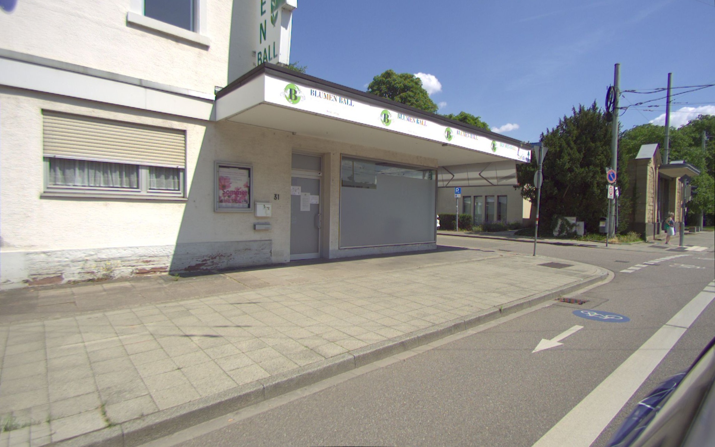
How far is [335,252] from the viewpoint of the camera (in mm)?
9861

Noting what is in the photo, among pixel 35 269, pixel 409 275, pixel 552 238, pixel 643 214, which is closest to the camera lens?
pixel 35 269

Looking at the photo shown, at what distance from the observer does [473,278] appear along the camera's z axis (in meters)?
7.71

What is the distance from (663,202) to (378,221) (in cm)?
2523

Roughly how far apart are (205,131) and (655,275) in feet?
36.2

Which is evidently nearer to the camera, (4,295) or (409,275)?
(4,295)

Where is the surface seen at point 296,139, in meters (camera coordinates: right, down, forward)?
(-1.36, -1.87, 8.97)

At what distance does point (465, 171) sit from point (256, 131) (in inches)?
352

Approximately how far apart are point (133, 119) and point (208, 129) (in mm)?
1351

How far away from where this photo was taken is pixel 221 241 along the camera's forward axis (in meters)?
7.83

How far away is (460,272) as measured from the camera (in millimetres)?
8299

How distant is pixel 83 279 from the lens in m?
6.27

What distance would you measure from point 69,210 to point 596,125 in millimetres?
23942

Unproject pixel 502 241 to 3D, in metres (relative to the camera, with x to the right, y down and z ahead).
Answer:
(6.95, 1.00, 17.20)

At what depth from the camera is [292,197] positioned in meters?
9.29

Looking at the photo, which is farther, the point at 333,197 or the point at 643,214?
the point at 643,214

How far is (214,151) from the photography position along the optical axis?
304 inches

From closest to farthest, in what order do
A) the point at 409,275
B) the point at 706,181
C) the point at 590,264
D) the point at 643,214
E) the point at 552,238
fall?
the point at 409,275 → the point at 590,264 → the point at 552,238 → the point at 643,214 → the point at 706,181

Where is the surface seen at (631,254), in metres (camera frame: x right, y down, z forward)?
(9.64, 1.19, 12.80)

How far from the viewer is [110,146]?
654 centimetres

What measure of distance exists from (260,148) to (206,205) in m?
1.74

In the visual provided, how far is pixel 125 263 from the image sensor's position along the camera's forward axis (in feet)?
21.9

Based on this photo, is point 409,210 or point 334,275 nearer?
point 334,275
